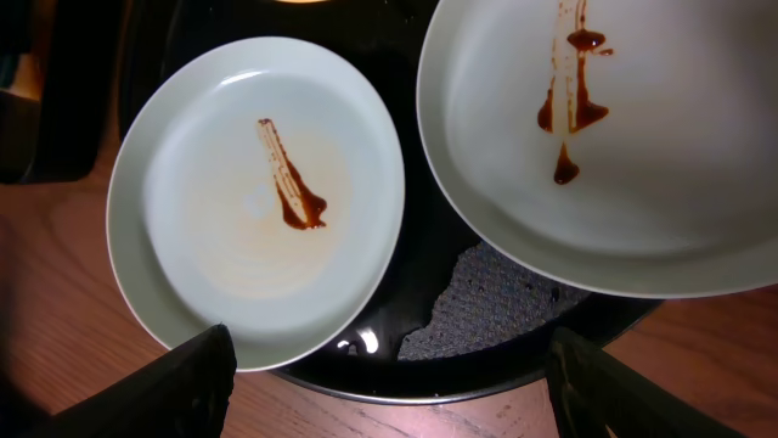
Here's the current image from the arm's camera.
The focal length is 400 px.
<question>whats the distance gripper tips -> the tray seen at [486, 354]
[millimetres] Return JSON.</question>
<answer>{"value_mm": 118}</answer>
